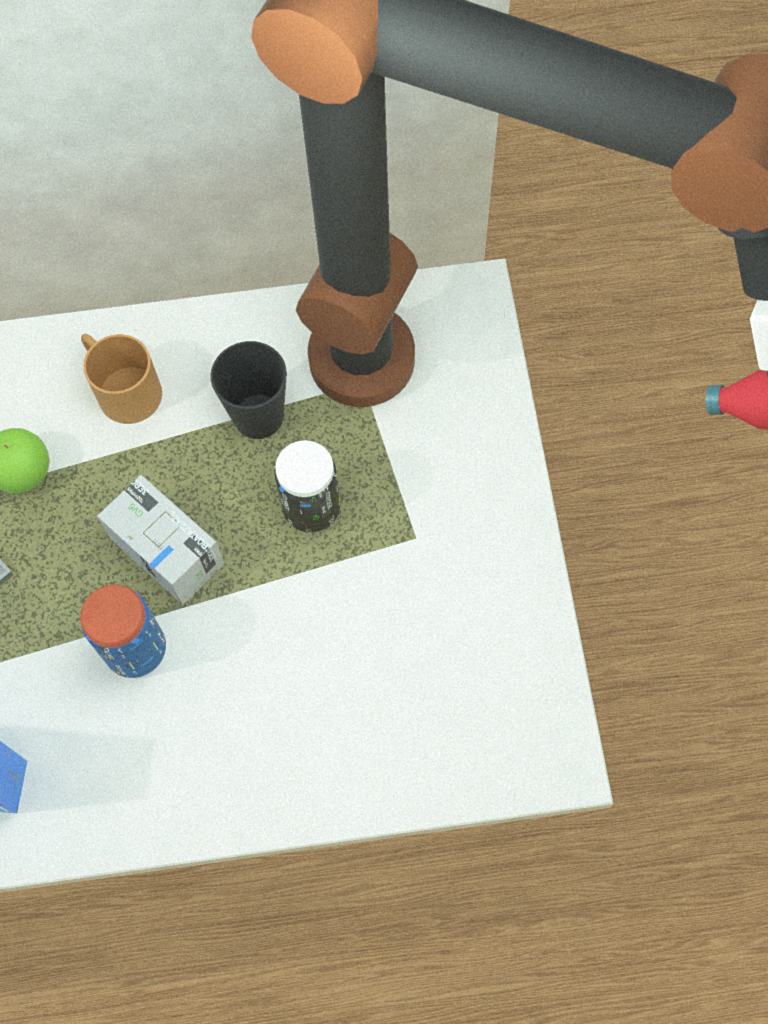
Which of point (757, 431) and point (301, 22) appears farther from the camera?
point (757, 431)

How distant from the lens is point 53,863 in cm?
143.2

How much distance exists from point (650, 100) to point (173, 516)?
2.326 feet

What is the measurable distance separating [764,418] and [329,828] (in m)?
0.635

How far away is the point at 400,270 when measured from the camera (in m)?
1.471

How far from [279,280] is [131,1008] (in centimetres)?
122.3

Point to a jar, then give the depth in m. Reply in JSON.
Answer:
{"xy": [123, 631], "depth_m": 1.390}

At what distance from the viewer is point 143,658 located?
1453mm

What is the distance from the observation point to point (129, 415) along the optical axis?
1607 millimetres

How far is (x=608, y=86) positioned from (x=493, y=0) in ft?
1.555

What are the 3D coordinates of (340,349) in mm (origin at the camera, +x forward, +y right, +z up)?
(1562, -52, 193)

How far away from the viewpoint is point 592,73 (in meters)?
1.079

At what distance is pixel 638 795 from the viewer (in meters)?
2.304

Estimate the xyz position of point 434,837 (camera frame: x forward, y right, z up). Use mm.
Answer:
(2283, 88, -566)

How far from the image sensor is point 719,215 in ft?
3.766

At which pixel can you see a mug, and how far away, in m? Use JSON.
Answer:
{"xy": [120, 373], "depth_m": 1.651}

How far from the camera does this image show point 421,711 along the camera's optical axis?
148.8 centimetres

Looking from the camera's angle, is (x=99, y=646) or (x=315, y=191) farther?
(x=99, y=646)

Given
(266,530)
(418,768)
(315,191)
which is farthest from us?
(266,530)
